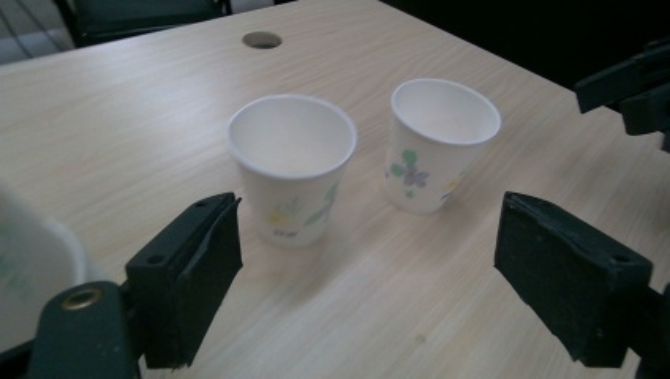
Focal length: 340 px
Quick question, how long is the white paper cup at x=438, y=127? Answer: The longest side of the white paper cup at x=438, y=127 is approximately 3.8 in.
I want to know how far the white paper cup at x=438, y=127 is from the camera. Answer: From where the picture was taken, the white paper cup at x=438, y=127 is about 10.2 in away.
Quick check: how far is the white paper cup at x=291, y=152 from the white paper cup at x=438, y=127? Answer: The vector from the white paper cup at x=291, y=152 to the white paper cup at x=438, y=127 has a length of 4.5 in.
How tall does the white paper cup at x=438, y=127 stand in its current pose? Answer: The white paper cup at x=438, y=127 stands 3.1 in high.
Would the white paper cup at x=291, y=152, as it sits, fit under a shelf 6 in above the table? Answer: Yes.
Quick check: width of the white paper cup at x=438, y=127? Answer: For the white paper cup at x=438, y=127, the width is 2.4 in.
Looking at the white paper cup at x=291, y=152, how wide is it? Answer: The physical width of the white paper cup at x=291, y=152 comes out to 2.5 in.
